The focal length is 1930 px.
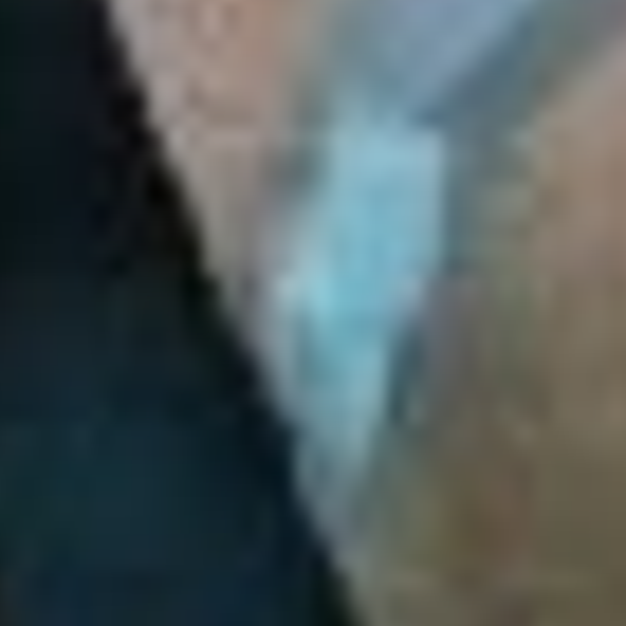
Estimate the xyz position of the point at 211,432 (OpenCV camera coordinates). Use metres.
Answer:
(-0.009, 0.010, 0.169)

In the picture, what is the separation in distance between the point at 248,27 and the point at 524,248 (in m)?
0.07

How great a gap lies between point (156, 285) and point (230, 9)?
206 mm

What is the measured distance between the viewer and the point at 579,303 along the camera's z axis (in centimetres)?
32.1

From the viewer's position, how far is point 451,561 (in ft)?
1.00

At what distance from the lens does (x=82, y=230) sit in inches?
6.60

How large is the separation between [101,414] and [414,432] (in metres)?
0.15

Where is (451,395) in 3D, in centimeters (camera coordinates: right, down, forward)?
(2.2, 1.4, 31.8)

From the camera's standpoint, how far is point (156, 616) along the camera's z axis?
0.515 ft

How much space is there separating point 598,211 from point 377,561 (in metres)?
0.07

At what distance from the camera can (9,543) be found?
0.542 feet

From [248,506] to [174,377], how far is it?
0.01m

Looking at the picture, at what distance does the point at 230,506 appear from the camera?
16.5 centimetres

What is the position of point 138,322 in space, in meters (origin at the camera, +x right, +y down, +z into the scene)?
(-0.015, 0.001, 0.168)

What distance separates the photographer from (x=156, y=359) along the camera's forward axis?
170 millimetres

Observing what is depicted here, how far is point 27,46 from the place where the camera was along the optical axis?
0.585 ft

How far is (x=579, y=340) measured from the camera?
0.32 metres
